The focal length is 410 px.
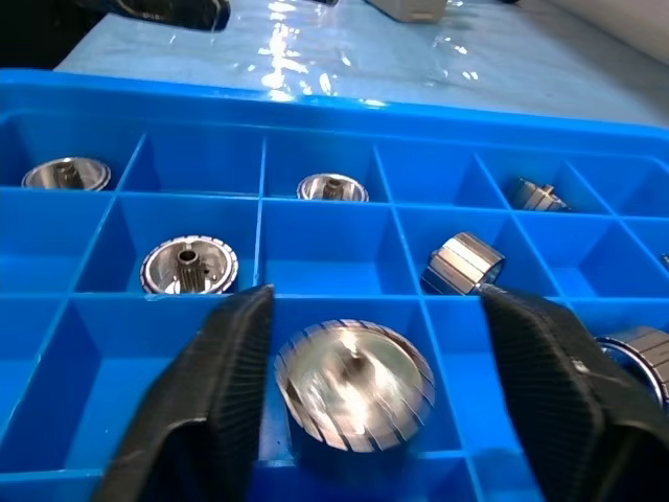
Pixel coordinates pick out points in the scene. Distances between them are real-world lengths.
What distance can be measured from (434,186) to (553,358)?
154 millimetres

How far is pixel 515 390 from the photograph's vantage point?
3.32 inches

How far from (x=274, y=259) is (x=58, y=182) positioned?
95mm

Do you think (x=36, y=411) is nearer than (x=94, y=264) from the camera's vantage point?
Yes

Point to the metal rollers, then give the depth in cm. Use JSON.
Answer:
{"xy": [354, 383], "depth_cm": 9.6}

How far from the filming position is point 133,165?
16.5cm

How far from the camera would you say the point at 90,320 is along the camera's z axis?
125 mm

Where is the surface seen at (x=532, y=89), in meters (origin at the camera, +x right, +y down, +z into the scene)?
(0.203, -0.165, 0.406)

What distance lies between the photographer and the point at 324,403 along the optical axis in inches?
3.75

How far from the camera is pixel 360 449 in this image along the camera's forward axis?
0.298 ft

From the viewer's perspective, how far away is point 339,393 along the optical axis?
96 millimetres

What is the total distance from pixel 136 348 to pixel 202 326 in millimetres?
69

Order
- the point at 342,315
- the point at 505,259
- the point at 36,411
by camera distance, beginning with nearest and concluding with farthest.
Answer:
the point at 36,411 → the point at 342,315 → the point at 505,259

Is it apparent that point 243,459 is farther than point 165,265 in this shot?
No

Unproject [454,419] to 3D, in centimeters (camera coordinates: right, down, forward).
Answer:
(3.3, 4.4, 10.9)

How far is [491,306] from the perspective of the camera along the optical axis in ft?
0.311

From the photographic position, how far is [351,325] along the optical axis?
0.109 m

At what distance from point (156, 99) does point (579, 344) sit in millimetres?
174
